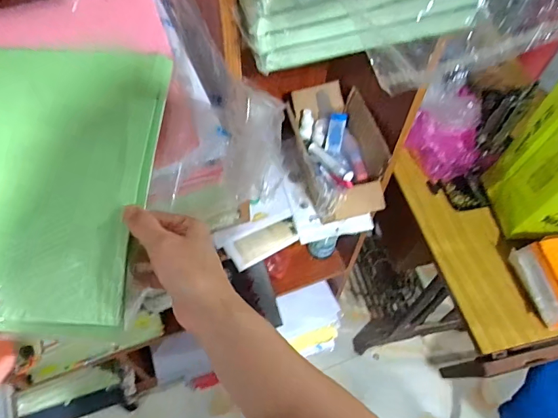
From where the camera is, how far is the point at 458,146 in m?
0.836

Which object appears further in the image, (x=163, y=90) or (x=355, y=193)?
(x=355, y=193)

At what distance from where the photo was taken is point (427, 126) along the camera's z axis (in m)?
0.829

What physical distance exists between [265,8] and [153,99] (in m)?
0.157

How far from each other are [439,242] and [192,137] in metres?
0.536

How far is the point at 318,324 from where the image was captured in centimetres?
126.1

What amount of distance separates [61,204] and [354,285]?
130.4cm

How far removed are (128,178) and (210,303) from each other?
0.146 metres

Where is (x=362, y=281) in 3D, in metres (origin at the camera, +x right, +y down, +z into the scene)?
(0.302, 0.266, 1.526)

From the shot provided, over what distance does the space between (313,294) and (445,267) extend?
571 millimetres

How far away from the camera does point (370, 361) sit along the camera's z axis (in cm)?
139.8

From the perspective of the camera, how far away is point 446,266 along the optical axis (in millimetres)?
748

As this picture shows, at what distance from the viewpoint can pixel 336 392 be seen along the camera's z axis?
30.4 centimetres

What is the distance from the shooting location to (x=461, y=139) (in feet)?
2.727

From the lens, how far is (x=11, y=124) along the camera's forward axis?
39.9cm

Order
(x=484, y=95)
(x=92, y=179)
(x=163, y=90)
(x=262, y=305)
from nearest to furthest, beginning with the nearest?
1. (x=92, y=179)
2. (x=163, y=90)
3. (x=484, y=95)
4. (x=262, y=305)

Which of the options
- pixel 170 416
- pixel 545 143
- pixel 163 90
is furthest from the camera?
pixel 170 416

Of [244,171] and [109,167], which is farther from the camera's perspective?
[244,171]

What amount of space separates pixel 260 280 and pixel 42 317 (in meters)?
0.676

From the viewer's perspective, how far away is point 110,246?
1.143 ft

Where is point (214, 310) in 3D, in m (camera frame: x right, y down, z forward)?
(-0.049, 0.077, 0.310)

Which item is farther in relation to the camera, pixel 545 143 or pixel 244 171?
pixel 545 143

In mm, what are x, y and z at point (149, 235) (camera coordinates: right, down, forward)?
(-104, 22, 332)
